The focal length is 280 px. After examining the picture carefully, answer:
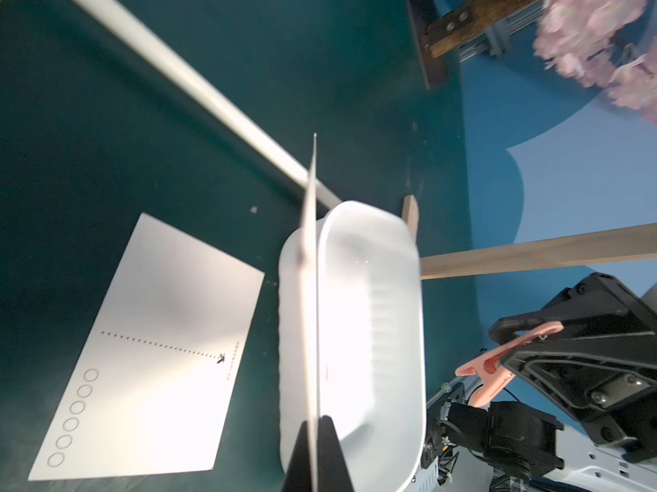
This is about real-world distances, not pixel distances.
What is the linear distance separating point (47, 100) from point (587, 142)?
0.774 meters

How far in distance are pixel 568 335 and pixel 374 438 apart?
0.208m

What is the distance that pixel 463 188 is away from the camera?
640 mm

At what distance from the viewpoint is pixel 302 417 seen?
0.196 m

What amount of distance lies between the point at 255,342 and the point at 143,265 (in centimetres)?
9.8

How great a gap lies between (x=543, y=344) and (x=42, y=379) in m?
0.278

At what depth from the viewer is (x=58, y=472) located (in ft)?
0.421

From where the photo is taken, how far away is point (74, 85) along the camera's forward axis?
15.1 cm

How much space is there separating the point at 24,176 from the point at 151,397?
13.1 cm

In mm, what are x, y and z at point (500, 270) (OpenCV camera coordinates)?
(199, 28, 328)

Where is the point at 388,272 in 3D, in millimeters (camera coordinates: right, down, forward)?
(68, 30, 317)

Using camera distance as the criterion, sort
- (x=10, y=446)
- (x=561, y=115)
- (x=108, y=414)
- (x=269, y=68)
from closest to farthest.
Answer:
1. (x=10, y=446)
2. (x=108, y=414)
3. (x=269, y=68)
4. (x=561, y=115)

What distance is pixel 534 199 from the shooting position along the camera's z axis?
2.021ft

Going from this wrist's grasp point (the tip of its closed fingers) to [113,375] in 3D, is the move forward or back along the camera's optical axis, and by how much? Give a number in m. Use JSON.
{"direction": "forward", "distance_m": 0.057}

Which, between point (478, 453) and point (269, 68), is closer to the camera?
point (269, 68)

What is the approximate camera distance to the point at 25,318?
0.127m

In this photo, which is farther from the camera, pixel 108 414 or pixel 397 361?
pixel 397 361

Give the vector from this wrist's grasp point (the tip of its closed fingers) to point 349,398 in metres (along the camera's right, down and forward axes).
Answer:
(0.026, 0.102, 0.204)

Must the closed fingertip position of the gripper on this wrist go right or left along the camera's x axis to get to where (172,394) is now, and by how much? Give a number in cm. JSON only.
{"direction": "left", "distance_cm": 9.8}

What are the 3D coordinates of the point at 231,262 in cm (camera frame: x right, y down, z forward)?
(-7.5, 1.3, 21.0)

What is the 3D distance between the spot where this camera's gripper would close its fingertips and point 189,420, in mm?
135

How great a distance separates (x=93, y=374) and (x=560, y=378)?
28.0cm

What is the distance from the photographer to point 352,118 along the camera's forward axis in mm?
347

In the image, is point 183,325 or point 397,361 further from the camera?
point 397,361

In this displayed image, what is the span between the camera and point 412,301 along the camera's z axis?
0.302 metres

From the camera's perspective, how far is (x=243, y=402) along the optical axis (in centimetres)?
20.6

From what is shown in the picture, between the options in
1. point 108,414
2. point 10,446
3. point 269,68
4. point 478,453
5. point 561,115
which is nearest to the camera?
point 10,446
